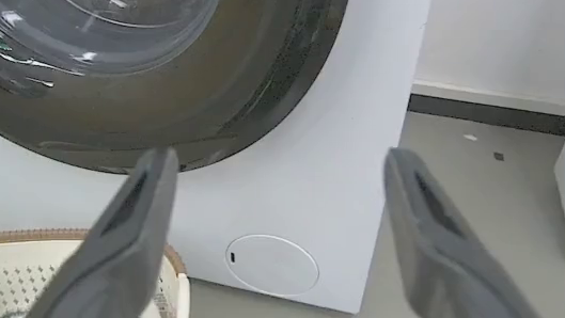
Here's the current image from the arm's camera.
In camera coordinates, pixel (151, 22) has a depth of 50 cm.
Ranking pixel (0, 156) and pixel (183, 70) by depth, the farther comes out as pixel (0, 156).
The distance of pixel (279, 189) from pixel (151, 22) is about 21 cm.
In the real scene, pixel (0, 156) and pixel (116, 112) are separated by 22 cm, point to point.
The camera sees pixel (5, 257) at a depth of 59 cm.
